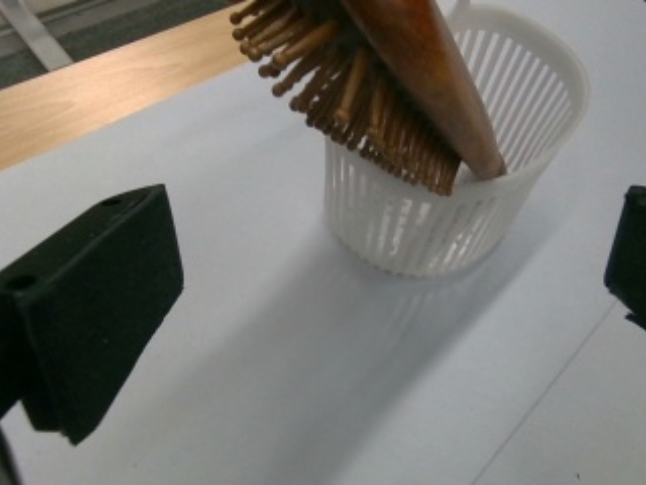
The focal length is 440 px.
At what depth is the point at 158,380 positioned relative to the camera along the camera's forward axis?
215 mm

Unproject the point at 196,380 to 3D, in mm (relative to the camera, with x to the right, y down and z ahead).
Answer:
(-59, 66, 215)

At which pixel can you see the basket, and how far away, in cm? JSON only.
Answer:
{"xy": [461, 182], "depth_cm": 16.6}

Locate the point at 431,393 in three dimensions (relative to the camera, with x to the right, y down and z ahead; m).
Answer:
(0.054, 0.075, 0.213)

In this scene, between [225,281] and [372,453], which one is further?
[225,281]

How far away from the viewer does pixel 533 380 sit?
216 mm

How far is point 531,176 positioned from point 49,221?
10.03 inches

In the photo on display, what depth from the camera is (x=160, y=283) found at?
0.280 ft

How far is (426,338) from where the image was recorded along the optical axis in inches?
8.96

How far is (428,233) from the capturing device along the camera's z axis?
0.653ft

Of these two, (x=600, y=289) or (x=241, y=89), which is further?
(x=241, y=89)

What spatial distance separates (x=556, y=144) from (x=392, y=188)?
7.3cm

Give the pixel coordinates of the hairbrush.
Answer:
(382, 69)

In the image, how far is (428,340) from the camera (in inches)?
8.95

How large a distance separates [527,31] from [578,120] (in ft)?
0.24

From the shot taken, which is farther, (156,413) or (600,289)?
(600,289)

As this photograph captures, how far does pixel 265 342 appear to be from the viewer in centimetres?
22.6

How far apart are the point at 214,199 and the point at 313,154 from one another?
0.07 metres

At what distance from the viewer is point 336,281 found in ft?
0.80
